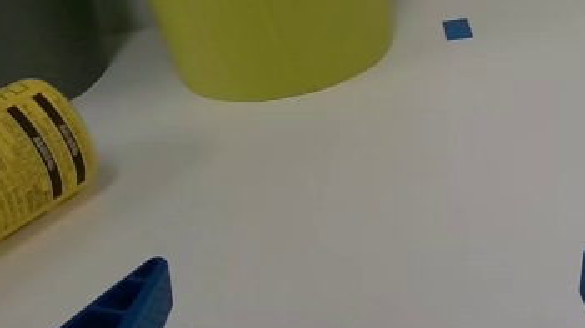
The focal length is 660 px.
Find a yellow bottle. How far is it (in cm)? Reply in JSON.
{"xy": [30, 149], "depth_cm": 30.1}
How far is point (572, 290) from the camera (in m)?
0.241
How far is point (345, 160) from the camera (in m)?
0.341
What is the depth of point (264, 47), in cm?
40.2
